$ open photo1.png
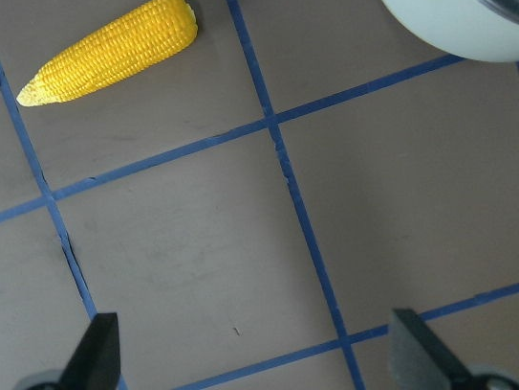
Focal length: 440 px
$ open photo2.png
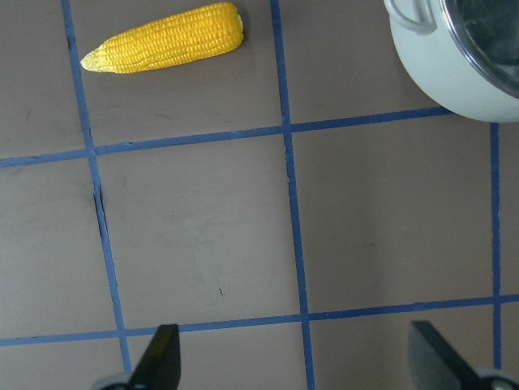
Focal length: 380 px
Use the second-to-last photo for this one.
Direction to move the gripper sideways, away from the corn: right.
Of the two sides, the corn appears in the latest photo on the left.
